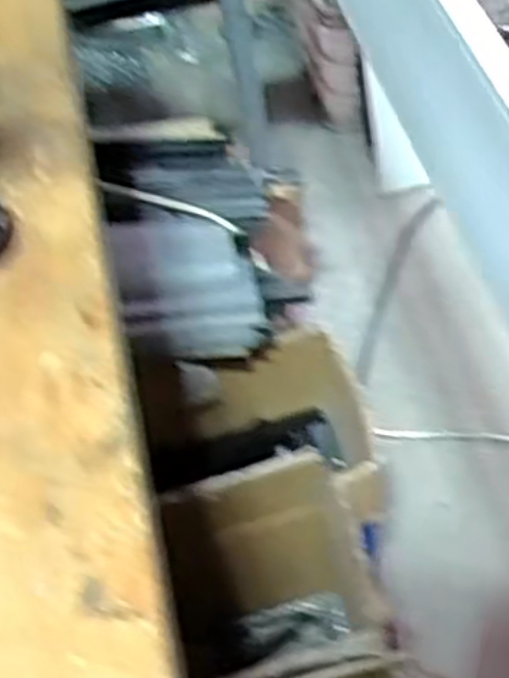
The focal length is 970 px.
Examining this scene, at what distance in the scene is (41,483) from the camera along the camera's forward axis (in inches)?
17.81

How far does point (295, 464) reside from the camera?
2.982ft

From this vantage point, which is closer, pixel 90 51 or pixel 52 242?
pixel 52 242

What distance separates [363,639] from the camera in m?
0.798

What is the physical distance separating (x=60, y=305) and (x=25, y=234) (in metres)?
0.059

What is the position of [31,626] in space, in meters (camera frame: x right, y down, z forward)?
(-0.092, 0.119, 0.408)

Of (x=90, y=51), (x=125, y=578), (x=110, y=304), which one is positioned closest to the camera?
(x=125, y=578)

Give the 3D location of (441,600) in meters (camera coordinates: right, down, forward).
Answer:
(0.257, 0.359, 1.327)

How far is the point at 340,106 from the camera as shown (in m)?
2.007

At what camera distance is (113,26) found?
2.273 meters

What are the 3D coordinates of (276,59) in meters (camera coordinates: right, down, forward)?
(0.050, -0.626, 2.160)

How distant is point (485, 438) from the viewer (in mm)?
1489

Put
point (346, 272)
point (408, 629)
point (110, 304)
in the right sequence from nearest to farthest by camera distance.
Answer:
point (110, 304)
point (408, 629)
point (346, 272)

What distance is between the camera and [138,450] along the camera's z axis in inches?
18.11

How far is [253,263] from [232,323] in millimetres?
95

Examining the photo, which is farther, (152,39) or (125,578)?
(152,39)

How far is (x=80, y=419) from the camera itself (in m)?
0.473

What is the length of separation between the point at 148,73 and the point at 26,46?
1.643m

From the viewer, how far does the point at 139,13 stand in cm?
227.4

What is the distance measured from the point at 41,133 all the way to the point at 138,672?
14.11 inches

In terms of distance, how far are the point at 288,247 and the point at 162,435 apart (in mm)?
396

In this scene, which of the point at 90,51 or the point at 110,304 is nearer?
the point at 110,304

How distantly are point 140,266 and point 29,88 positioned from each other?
17.99 inches
